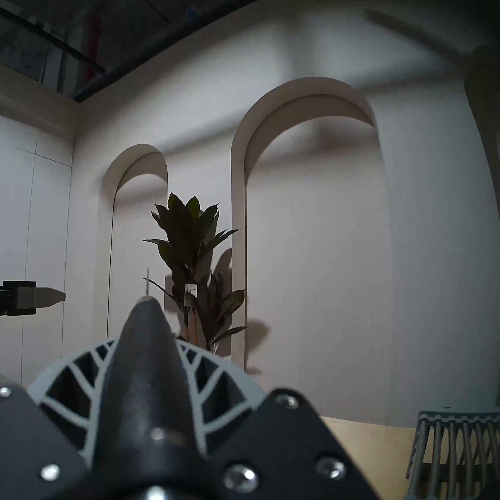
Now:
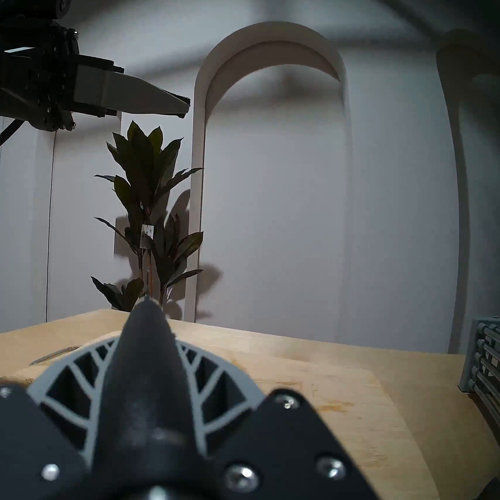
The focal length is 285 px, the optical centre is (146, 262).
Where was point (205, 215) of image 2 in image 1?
[251, 273]
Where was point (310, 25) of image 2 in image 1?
[336, 76]
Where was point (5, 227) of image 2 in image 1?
[71, 283]
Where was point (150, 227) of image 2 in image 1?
[193, 286]
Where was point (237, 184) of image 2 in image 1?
[280, 240]
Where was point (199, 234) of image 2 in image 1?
[241, 292]
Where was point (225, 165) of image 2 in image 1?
[267, 221]
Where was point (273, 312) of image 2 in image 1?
[325, 370]
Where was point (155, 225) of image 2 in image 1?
[199, 284]
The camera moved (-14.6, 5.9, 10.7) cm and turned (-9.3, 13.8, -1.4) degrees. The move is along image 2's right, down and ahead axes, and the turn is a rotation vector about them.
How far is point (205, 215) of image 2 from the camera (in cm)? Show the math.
Same point in image 1: (251, 273)
Lens distortion: small
Without the rotation = (251, 273) rotated by (9.3, -13.8, 1.4) degrees = (179, 229)
Parallax in x = 179 - 205 = -26 px
Pixels from centre = 179 - 146 = 33 px
Depth = (focal length × move right - pixels from centre × move ahead) / parallax = (285 × (-14.6) - 33 × 10.7) / (-26) = (-4161 - 353.1) / (-26) = -4514.1 / (-26) = 173.6 cm
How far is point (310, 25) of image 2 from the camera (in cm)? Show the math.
Same point in image 1: (336, 76)
Lens distortion: too large to triangulate
Depth ≈ 123.7 cm
